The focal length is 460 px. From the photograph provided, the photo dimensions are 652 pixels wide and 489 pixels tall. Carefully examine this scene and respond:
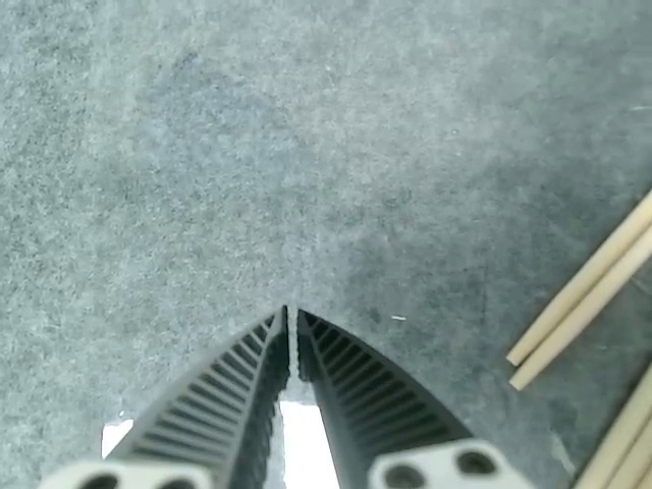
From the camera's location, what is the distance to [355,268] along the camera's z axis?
16.0 centimetres

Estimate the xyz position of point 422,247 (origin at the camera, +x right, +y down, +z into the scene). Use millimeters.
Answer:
(33, 0, 154)

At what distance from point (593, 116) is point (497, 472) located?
12.1cm

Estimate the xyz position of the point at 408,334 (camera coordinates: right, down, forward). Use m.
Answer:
(0.028, 0.030, 0.153)

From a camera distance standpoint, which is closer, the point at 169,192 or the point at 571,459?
the point at 571,459

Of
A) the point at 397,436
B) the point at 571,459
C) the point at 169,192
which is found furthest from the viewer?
the point at 169,192

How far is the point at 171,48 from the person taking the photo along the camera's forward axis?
7.47 inches

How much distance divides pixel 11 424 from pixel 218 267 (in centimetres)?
11.3

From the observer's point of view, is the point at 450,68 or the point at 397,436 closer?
the point at 397,436

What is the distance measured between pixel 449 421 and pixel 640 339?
8.7 centimetres

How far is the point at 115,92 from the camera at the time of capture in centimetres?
19.5

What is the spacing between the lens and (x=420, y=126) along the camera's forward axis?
6.25 inches

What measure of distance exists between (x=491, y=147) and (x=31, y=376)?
20.1cm

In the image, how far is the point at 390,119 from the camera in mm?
162

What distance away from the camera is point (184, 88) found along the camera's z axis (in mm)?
186

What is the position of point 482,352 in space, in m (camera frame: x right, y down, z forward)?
(0.050, 0.034, 0.146)

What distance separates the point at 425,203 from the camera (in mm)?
156

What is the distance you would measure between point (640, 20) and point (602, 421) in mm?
124

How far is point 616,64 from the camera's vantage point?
0.145 meters

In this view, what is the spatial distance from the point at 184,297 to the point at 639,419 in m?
0.153

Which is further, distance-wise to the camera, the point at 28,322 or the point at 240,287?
the point at 28,322

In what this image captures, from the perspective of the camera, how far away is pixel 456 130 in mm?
155

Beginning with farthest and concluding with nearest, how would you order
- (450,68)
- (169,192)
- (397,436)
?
(169,192), (450,68), (397,436)
